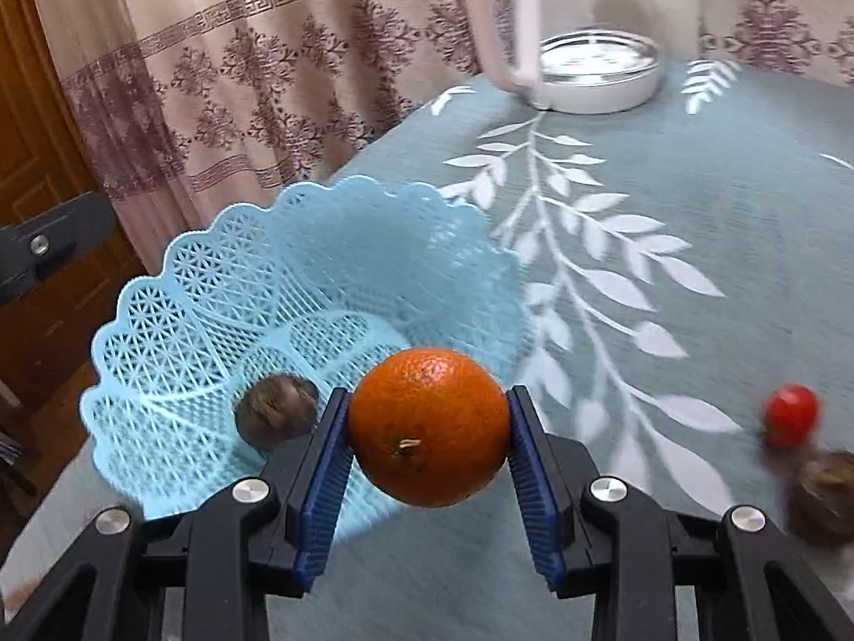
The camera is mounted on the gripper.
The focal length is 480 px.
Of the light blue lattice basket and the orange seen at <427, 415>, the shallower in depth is the orange.
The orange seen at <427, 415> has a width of 3.7 cm.
